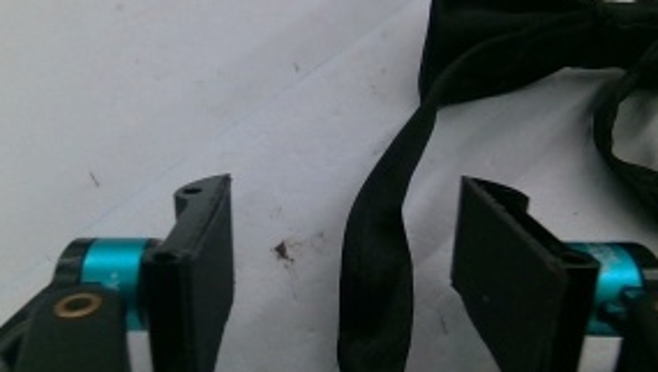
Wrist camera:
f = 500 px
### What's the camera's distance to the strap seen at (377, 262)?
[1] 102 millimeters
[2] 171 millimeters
[1] 102 millimeters

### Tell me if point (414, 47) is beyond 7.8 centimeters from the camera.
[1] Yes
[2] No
[1] Yes

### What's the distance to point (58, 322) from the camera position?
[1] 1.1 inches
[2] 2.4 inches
[2] 2.4 inches

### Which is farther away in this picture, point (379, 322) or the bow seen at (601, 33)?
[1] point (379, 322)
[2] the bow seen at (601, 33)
[2] the bow seen at (601, 33)

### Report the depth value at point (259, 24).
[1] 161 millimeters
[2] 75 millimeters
[1] 161 millimeters

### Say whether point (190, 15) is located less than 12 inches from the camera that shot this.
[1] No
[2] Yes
[2] Yes

